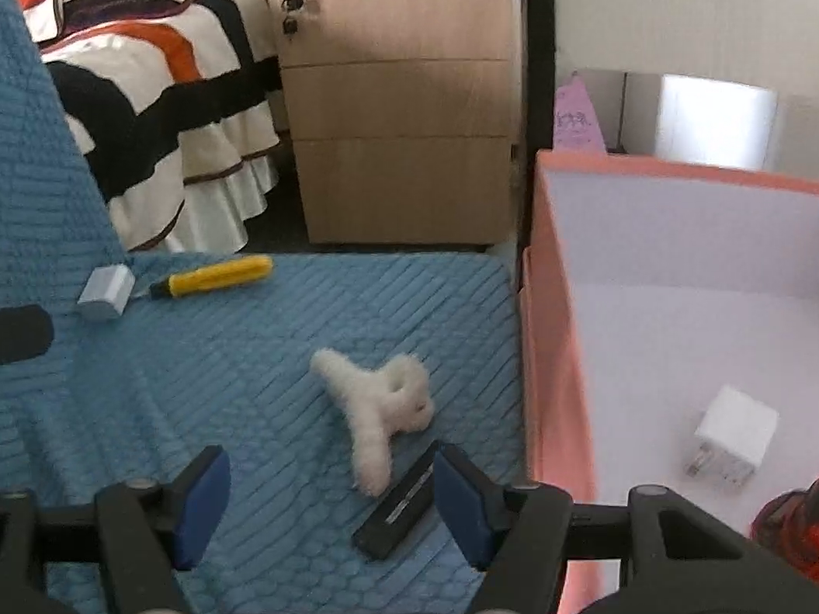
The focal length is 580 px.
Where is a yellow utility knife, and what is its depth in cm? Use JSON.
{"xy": [213, 277], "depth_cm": 49.6}
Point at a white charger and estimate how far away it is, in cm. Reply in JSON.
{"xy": [733, 444], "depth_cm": 27.6}
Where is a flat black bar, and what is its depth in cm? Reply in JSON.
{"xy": [396, 518], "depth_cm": 30.2}
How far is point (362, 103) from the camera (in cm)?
96.3
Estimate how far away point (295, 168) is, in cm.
115.7
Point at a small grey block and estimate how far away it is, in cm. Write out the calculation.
Position in the image: (106, 293)
Endpoints: (93, 319), (121, 264)
Span in pixels = sqrt((121 - 93)**2 + (319 - 264)**2) = 62 px
Real span ~ 5.6 cm
Distance from the camera = focal length * real span / span in pixels = 580 * 5.6 / 62 = 52.4 cm
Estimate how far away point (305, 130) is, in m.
1.014
